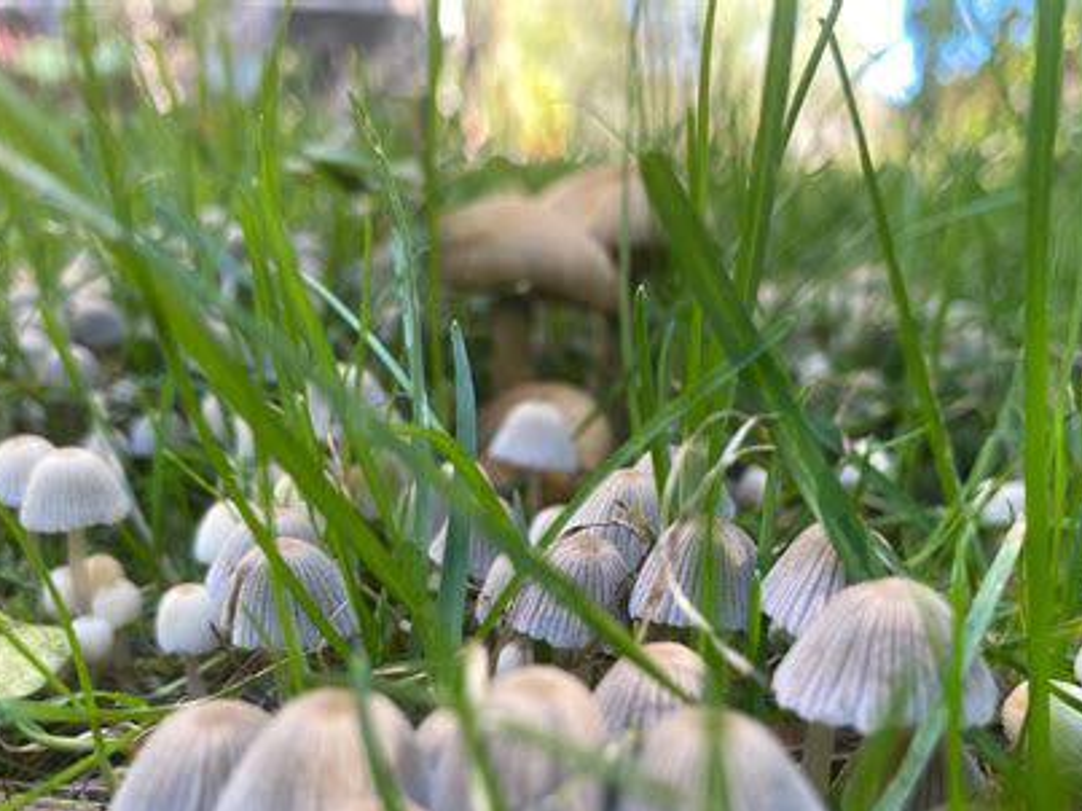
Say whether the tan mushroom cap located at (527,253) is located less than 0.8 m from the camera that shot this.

yes

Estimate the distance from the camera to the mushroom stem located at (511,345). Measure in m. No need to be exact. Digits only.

0.39

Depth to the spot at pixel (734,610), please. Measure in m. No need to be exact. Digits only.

0.21

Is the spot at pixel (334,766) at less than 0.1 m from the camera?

no

